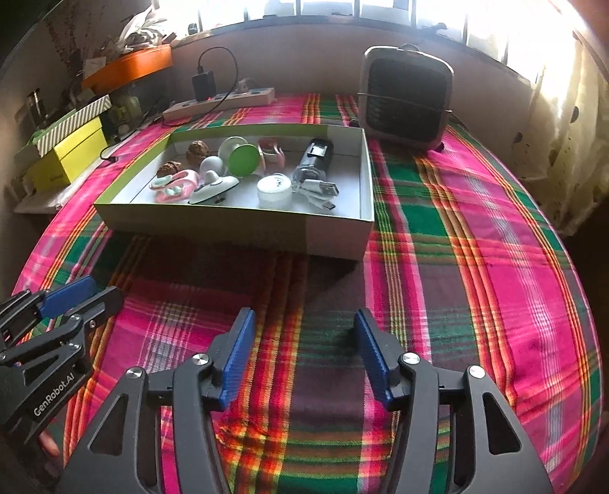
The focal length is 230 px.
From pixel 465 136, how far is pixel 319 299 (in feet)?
1.47

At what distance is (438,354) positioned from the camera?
0.355 feet

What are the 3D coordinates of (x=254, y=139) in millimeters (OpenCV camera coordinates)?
(-53, -129, 236)

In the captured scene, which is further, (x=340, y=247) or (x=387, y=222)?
(x=387, y=222)

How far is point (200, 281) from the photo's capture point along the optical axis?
5.63 inches

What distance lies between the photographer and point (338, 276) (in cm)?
14.4

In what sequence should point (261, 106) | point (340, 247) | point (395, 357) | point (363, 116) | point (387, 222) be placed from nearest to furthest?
point (395, 357) → point (340, 247) → point (387, 222) → point (363, 116) → point (261, 106)

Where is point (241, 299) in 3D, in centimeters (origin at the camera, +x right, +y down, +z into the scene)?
(-3.6, 2.7, 13.5)

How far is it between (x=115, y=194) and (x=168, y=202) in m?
0.07

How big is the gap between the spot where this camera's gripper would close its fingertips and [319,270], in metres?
0.03

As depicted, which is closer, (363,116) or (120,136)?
(363,116)

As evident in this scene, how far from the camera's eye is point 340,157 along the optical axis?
233mm

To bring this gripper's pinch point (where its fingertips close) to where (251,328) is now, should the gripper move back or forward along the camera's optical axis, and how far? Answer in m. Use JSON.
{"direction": "back", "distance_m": 0.020}

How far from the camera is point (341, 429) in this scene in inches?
3.47

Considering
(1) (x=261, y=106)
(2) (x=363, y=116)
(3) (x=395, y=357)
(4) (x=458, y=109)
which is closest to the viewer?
(3) (x=395, y=357)

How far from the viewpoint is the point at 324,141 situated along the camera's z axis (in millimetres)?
217

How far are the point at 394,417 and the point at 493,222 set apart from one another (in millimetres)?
204

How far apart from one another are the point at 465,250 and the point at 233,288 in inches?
6.90

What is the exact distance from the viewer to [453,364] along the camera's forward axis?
0.337 feet

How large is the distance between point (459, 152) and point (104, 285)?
46.2 centimetres

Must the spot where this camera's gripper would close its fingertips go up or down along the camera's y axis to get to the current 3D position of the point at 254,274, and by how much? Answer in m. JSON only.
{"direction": "up", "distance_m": 0.024}

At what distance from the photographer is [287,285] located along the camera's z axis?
141 millimetres

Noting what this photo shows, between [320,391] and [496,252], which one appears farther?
[496,252]

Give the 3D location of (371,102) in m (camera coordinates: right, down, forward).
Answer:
(0.084, -0.185, 0.232)

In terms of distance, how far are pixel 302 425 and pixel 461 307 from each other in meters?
0.12

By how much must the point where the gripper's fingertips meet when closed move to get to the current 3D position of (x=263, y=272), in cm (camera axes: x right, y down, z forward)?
(-2.6, -2.5, 1.8)

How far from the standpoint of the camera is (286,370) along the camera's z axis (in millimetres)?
109
